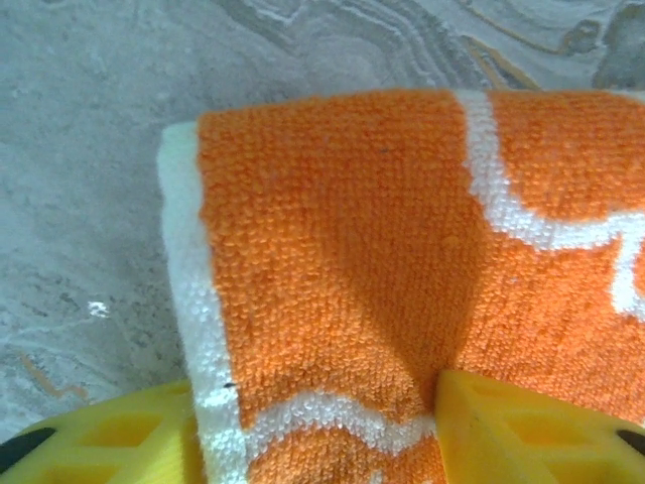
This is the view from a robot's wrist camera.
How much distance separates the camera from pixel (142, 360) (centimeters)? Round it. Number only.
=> 9
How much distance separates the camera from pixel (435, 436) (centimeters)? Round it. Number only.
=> 9
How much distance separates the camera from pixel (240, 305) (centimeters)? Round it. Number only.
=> 6
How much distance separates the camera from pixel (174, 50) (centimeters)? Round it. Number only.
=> 7
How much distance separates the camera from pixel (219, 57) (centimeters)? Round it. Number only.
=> 7
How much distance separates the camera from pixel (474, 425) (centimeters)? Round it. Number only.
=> 7
